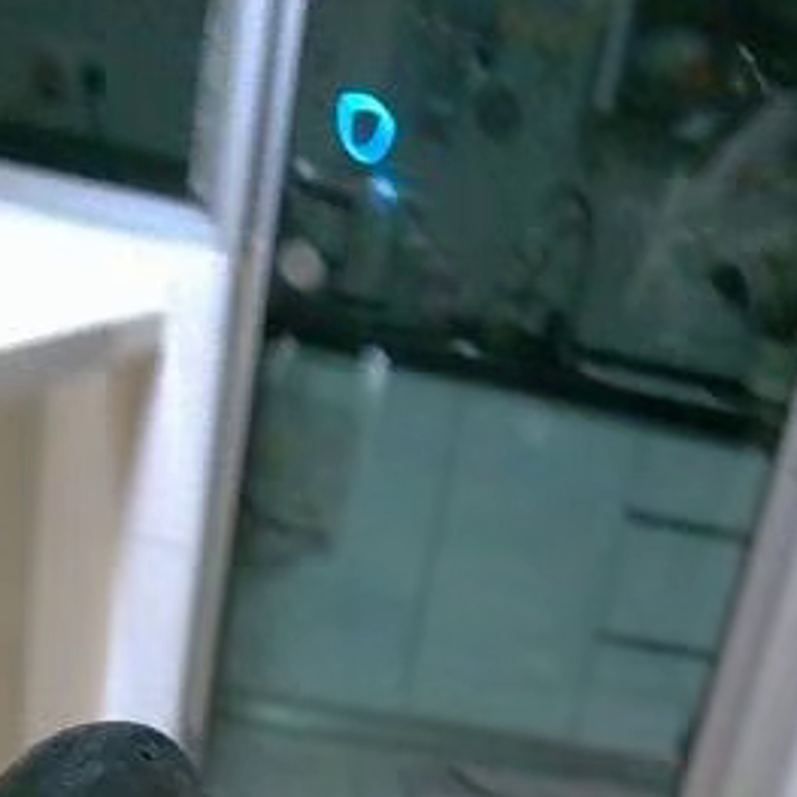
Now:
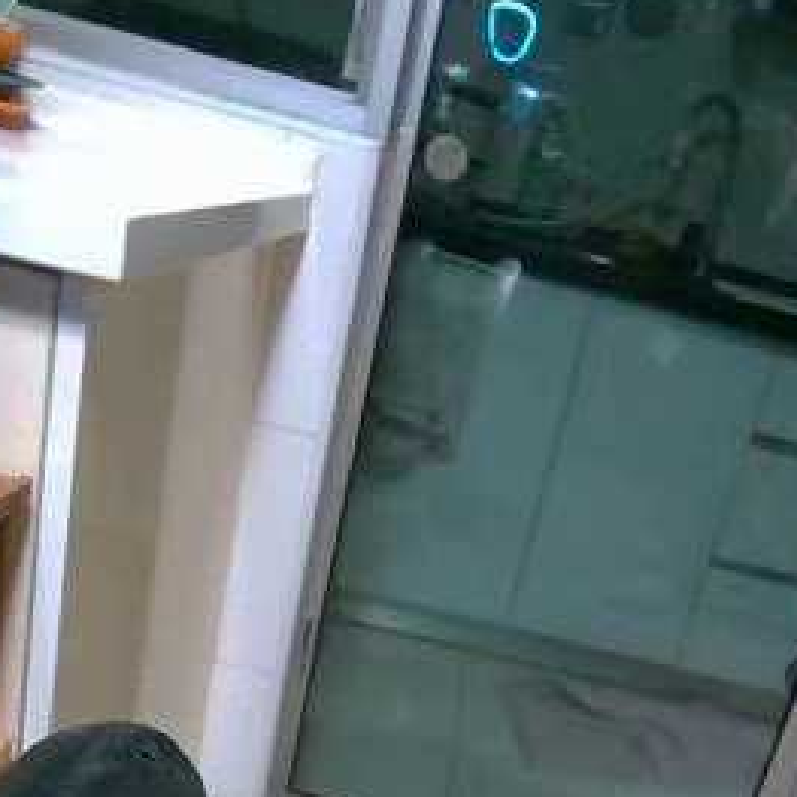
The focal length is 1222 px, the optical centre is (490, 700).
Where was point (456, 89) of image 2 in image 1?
[312, 190]
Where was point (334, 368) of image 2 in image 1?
[202, 474]
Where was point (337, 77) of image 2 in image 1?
[185, 193]
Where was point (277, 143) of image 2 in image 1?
[128, 257]
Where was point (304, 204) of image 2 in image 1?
[157, 319]
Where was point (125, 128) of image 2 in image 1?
out of view
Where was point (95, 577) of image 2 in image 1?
out of view
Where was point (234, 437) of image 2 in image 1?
[101, 551]
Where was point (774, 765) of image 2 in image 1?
out of view
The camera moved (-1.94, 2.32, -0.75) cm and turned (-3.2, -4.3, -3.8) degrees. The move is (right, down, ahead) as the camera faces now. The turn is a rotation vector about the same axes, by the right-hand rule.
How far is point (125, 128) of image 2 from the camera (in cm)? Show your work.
Match in image 1: out of view, so can't triangulate
Depth ≈ 93.6 cm
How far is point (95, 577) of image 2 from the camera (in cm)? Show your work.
Match in image 1: out of view, so can't triangulate
Depth ≈ 77.6 cm
